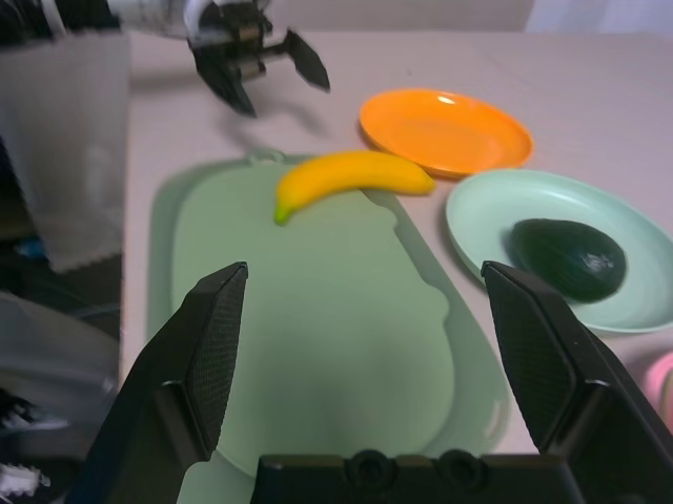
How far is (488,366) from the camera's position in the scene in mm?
261

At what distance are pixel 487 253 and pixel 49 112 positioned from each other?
103.1cm

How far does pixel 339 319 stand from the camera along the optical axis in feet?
0.91

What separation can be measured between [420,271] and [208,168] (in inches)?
8.55

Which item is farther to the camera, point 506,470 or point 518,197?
point 518,197

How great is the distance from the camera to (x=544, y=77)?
0.67 m

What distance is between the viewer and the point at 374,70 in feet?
2.04

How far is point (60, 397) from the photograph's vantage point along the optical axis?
0.60 meters

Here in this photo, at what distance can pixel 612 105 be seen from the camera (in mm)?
608

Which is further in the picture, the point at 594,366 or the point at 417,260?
the point at 417,260

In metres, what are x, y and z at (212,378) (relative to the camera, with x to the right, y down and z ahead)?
(-0.027, 0.029, 0.094)

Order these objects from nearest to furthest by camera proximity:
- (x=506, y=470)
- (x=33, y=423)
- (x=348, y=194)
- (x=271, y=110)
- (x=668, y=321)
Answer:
(x=506, y=470)
(x=668, y=321)
(x=348, y=194)
(x=271, y=110)
(x=33, y=423)

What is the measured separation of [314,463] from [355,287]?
237 millimetres

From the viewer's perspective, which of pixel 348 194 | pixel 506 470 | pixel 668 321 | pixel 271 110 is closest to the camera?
pixel 506 470

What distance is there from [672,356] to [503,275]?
0.22 meters

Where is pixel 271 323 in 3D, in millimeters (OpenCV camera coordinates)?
(-38, 47, 270)

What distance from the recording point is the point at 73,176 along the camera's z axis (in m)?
1.05

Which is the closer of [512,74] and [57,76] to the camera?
[512,74]

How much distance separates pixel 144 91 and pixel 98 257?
892 mm

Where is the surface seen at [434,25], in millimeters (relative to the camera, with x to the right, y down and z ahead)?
(254, -553, 1003)

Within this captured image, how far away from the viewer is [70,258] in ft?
3.92

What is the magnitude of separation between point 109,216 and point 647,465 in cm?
128.6

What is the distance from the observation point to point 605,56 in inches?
31.25
